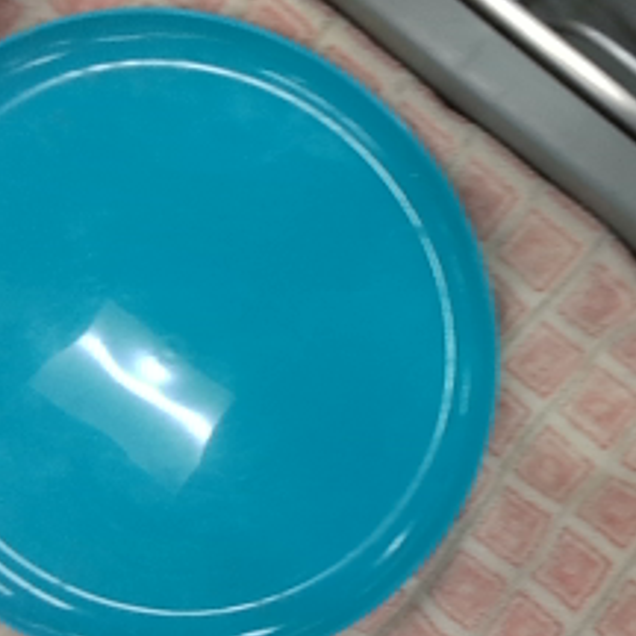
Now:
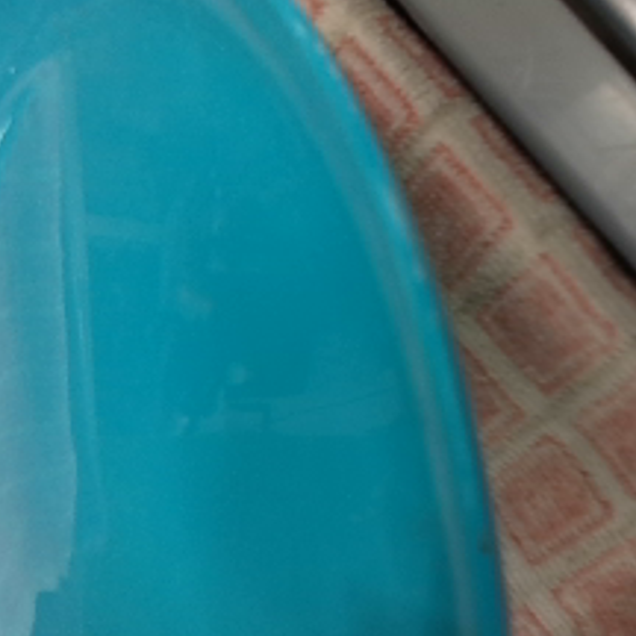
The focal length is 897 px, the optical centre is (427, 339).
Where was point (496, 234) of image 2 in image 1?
[374, 96]
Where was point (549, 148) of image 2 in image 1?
[402, 31]
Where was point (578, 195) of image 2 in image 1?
[422, 57]
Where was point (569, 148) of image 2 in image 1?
[414, 29]
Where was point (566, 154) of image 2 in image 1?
[413, 32]
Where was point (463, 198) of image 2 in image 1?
[351, 78]
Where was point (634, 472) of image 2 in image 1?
[477, 223]
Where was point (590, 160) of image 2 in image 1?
[426, 34]
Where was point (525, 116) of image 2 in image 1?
[386, 15]
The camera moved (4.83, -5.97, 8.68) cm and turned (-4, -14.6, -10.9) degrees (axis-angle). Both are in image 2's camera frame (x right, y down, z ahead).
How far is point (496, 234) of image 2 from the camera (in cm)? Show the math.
Same point in image 1: (374, 96)
Lens distortion: small
Corrected for the turn = (374, 96) rotated by (4, 14.6, 10.9) degrees = (661, 37)
Shift in y = 37 − 234 = -197 px
Pixels from centre = 37 − 339 = -302 px
Depth = (focal length × move down − pixels from centre × move ahead) / shift = (897 × (-5.97) − (-302) × 8.68) / (-197) = (-5355.09 − (-2621.36)) / (-197) = -2733.73 / (-197) = 13.9 cm
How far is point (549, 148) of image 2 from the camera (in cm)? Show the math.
Same point in image 1: (402, 31)
Lens distortion: small
Corrected for the turn = (402, 31) rotated by (4, 14.6, 10.9) degrees = (705, -30)
Shift in y = -30 − 148 = -178 px
Pixels from centre = -30 − 339 = -369 px
Depth = (focal length × move down − pixels from centre × move ahead) / shift = (897 × (-5.97) − (-369) × 8.68) / (-178) = (-5355.09 − (-3202.92)) / (-178) = -2152.17 / (-178) = 12.1 cm
